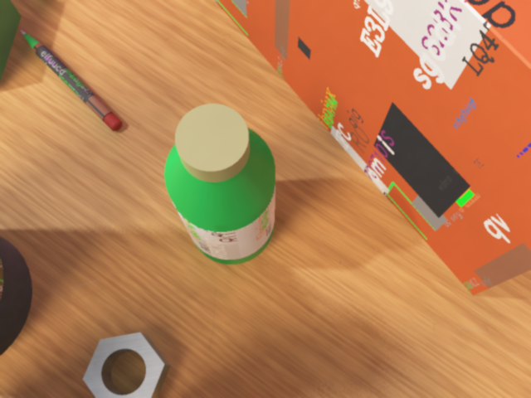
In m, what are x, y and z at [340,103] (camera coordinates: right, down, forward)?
(0.043, -0.055, 0.332)

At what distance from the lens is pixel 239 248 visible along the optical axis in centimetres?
31.2

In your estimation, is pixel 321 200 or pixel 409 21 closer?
pixel 409 21

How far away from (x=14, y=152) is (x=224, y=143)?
20.3 cm

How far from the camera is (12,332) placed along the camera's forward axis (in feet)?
1.08

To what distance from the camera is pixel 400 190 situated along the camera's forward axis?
33.7 centimetres

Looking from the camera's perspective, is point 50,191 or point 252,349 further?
point 50,191

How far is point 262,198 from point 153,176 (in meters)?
0.13

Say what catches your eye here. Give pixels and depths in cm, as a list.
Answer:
- nut [109, 356]: 31.7 cm
- bottle [222, 184]: 24.6 cm

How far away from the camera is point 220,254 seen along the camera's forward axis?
12.82 inches

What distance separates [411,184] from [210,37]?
178 mm

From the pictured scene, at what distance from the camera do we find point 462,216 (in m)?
0.29

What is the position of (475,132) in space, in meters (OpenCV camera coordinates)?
(0.086, -0.027, 0.235)

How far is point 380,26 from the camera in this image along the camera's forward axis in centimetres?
24.7

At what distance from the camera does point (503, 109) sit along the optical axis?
0.21 m

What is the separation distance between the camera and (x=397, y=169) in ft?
1.06

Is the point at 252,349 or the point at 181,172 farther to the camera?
the point at 252,349

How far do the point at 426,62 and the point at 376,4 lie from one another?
0.03 m
